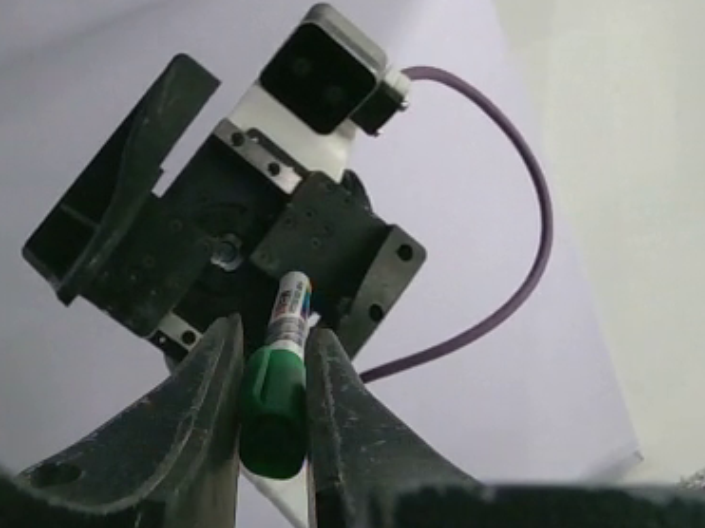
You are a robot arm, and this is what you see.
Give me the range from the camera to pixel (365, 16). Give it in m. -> 0.868 metres
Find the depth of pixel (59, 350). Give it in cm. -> 75.0 centimetres
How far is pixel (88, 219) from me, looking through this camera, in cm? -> 27.7 centimetres
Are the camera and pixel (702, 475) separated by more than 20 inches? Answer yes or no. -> yes
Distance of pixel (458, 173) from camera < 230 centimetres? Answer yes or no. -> yes
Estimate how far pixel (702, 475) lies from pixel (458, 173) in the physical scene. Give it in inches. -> 21.2 inches
